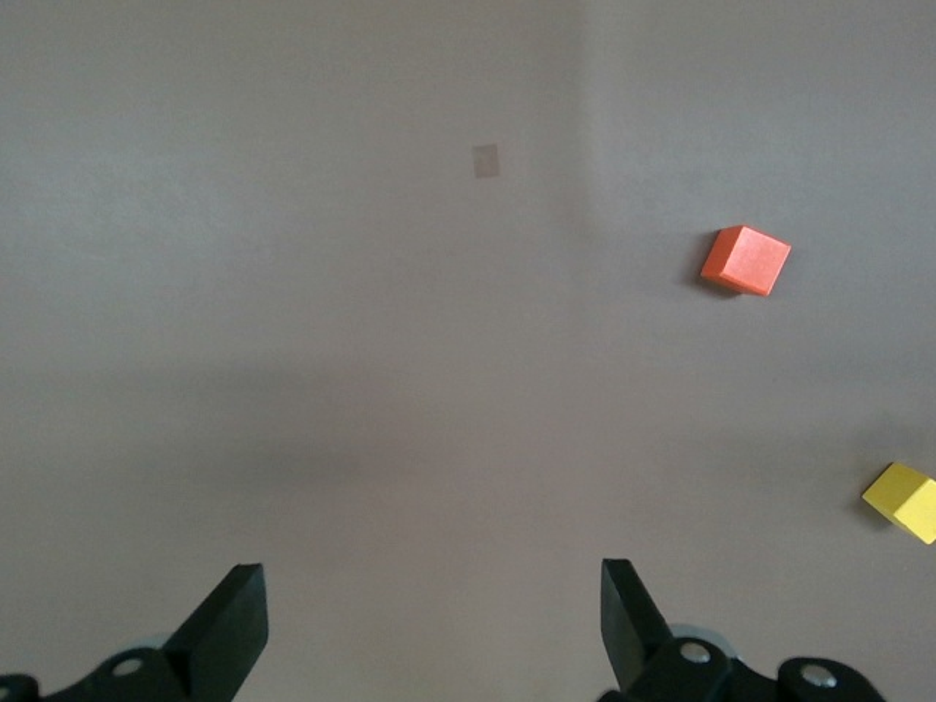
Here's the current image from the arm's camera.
Operator: With the camera turning leftward, would whatever is at the centre of the current view leave the shot later or earlier than the orange cube at [745, 259]?
Robot: later
Operator: Two claims: the orange cube at [745, 259] is to the left of the yellow cube at [904, 499], or the orange cube at [745, 259] is to the right of the yellow cube at [904, 499], from the camera's view. Which direction appears in the false claim: left or right?
Robot: right
Operator: Should the camera pan left to bring the yellow cube at [904, 499] to the centre of the shot?
Robot: no
Operator: Plotting raw top-origin pixel (x, y) centers on a standard y-up chart, which point sits nearer the chart's bottom, the orange cube at [745, 259] or the yellow cube at [904, 499]?
Robot: the orange cube
